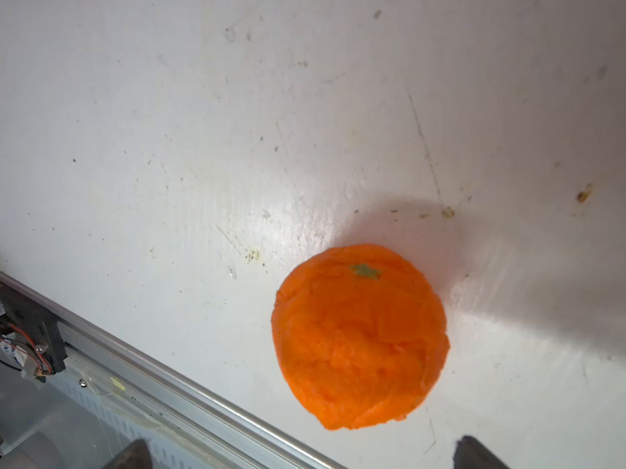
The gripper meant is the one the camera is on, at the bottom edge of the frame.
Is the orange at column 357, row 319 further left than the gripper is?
no
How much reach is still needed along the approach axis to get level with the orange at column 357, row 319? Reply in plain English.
Along the tool axis, the orange at column 357, row 319 sits beyond the tool tip by 2.1 cm.
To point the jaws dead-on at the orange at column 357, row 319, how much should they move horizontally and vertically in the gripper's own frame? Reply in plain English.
To center the orange at column 357, row 319 on the tool axis, the gripper moves 1.5 cm right and 3.1 cm up.
